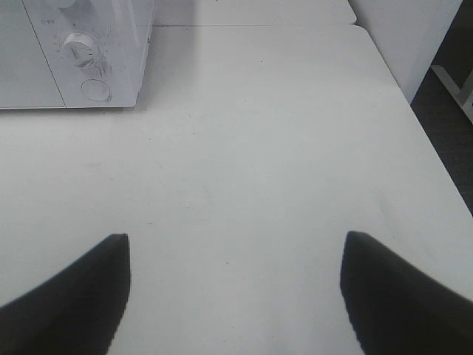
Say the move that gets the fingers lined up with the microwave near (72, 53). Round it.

18 cm to the left, then 4 cm up

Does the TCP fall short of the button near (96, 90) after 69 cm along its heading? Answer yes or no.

No

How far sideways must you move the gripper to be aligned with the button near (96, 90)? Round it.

17 cm to the left

